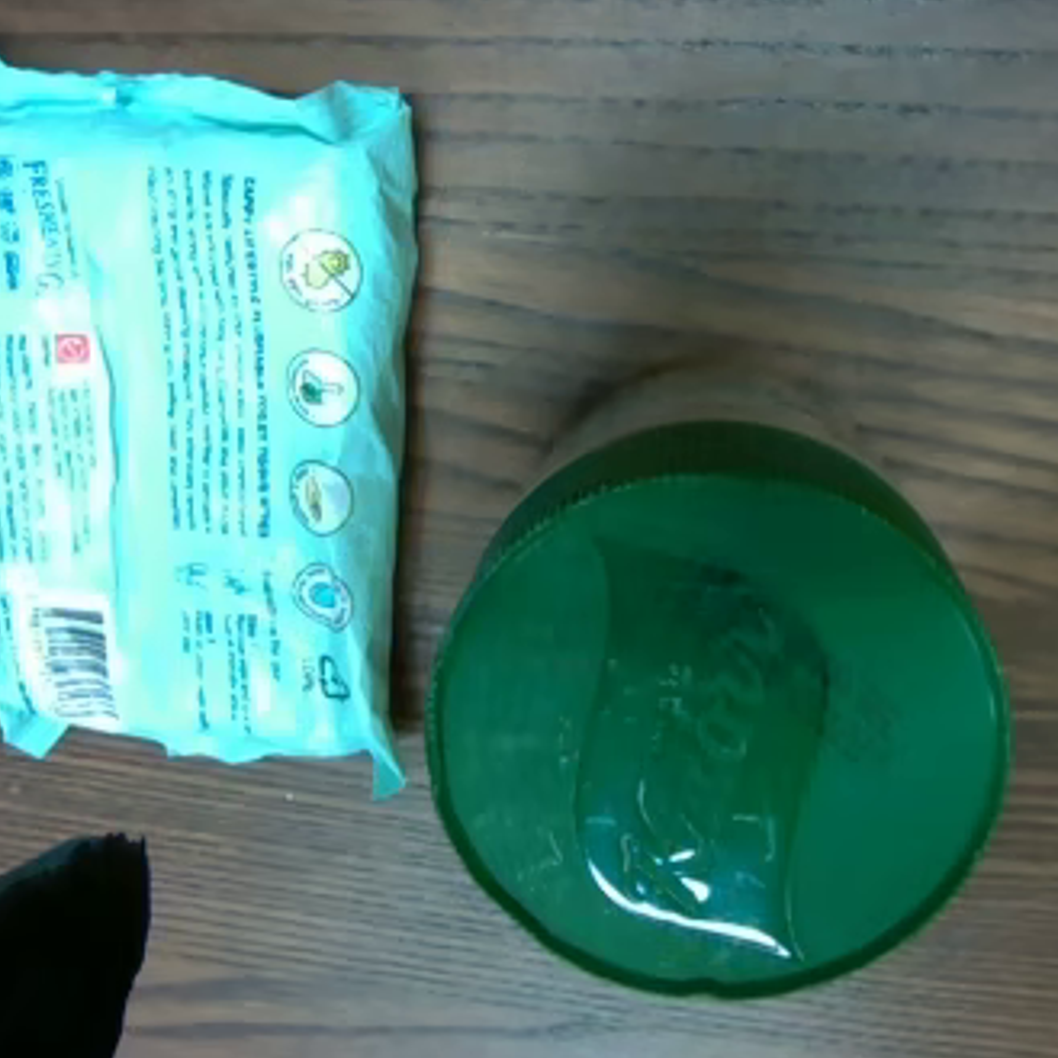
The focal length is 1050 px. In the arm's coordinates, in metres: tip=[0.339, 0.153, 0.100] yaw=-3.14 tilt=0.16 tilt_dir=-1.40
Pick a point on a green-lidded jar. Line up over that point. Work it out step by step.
Green-lidded jar: pixel (715, 699)
Spot straight below the gripper: (649, 811)
Gap right in the image ≈ 0.006 m
Gap up in the image ≈ 0.013 m
Image right, in the arm's axes = (cos(yaw), sin(yaw)) = (cos(-3.14), sin(-3.14)) = (-1.000, -0.002)
Image up, in the arm's axes = (-sin(yaw), cos(yaw)) = (0.002, -1.000)
Move = gap right · image right + gap up · image up = 0.006 · (-1.000, -0.002) + 0.013 · (0.002, -1.000) = (-0.006, -0.013) m
Goal = tip + move = (0.339, 0.153) + (-0.006, -0.013) = (0.333, 0.140) m
Length of the move = √((-0.006)² + (-0.013)²) = 0.014 m
Lined up before the move (within 0.02 m)? 0.014 < 0.02, so yes
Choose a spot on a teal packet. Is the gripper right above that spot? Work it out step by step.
Teal packet: pixel (175, 207)
Spot straight below the gripper: (649, 811)
Gap right in the image ≈ -0.076 m
Gap up in the image ≈ 0.061 m
Image right, in the arm's axes = (cos(yaw), sin(yaw)) = (cos(-3.14), sin(-3.14)) = (-1.000, -0.002)
Image up, in the arm's axes = (-sin(yaw), cos(yaw)) = (0.002, -1.000)
Move = gap right · image right + gap up · image up = -0.076 · (-1.000, -0.002) + 0.061 · (0.002, -1.000) = (0.076, -0.061) m
Goal = tip + move = (0.339, 0.153) + (0.076, -0.061) = (0.415, 0.092) m
Length of the move = √(0.076² + (-0.061)²) = 0.097 m
Lined up (within 0.02 m)? 0.097 ≥ 0.02, so no
